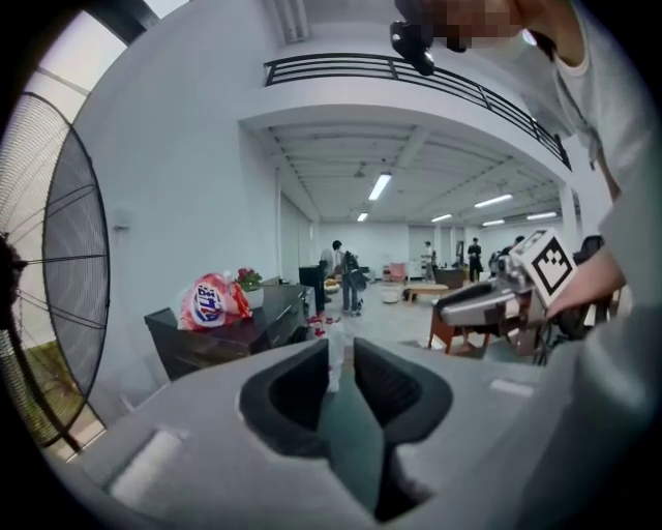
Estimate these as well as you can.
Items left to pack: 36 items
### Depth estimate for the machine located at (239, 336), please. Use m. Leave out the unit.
0.32

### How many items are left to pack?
36 items

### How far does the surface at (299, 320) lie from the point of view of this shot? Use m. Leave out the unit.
0.63

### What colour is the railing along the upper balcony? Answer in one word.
Black

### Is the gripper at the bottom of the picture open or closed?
It is open.

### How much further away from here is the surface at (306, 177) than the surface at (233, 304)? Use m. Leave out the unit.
2.47

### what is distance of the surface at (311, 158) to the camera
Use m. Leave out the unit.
2.22

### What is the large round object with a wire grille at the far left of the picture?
It is a large fan.

